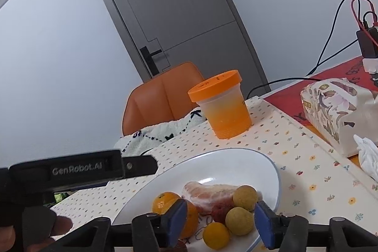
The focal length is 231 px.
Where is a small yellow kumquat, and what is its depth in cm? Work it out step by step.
Position in the image: (216, 236)
Edges: (206, 225), (226, 246)
Apparent span = sqrt((226 - 206)^2 + (246 - 225)^2) = 29 px
True span: about 2.6 cm
Depth = focal length * true span / apparent span = 231 * 2.6 / 29 = 20.7 cm
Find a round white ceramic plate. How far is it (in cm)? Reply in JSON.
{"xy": [262, 162], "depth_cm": 24.0}
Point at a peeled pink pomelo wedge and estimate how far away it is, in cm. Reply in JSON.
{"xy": [204, 195], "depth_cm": 25.0}
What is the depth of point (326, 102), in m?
0.25
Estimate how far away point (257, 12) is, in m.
1.29
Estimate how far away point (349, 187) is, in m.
0.19
